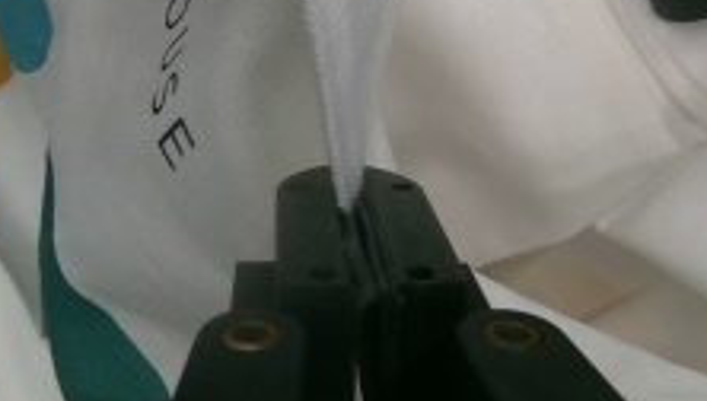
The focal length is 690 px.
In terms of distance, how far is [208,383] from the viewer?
0.214ft

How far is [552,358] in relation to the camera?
2.87 inches

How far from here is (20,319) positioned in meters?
0.286

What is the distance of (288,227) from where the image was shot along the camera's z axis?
92 mm

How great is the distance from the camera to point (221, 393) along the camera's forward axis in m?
0.064

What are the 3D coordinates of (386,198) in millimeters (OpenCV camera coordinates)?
(5, 0, 103)

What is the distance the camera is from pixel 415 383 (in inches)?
3.29

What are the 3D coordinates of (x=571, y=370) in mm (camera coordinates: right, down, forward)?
(21, 17, 71)

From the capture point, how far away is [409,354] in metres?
0.083

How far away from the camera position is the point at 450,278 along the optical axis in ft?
0.272

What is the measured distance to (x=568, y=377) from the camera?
0.231 feet

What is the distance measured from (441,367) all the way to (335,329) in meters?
0.014

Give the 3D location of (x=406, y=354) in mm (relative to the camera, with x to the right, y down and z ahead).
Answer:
(6, 18, 83)
